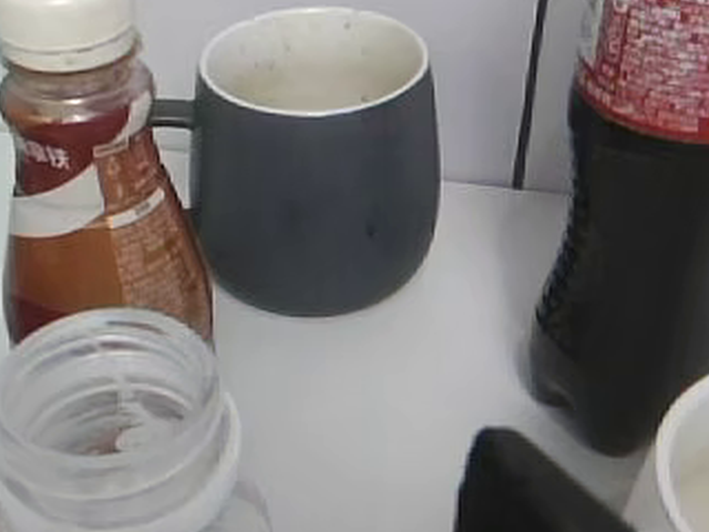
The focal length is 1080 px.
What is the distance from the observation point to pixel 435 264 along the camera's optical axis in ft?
1.333

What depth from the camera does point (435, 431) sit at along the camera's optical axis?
0.340 meters

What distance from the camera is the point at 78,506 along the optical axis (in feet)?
0.493

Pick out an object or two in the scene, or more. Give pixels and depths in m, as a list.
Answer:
- grey mug [313, 156]: 0.335 m

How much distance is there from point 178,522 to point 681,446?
0.125 metres

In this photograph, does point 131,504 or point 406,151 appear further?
point 406,151

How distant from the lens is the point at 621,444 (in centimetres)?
32.7

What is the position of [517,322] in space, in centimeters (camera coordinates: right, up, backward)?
(5.5, -2.0, -38.2)

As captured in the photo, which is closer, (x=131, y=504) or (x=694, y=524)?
(x=131, y=504)

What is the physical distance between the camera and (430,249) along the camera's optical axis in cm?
41.4

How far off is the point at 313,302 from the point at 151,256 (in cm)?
11.6

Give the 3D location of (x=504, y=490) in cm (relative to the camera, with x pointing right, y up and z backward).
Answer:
(1.4, -2.2, -10.6)

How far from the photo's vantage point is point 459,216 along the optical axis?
16.98 inches

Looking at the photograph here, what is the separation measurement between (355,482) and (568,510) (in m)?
0.225

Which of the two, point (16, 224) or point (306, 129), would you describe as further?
point (306, 129)

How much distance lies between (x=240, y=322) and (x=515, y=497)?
0.915 feet

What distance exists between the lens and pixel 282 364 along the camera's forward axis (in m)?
0.362

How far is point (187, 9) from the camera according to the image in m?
0.430
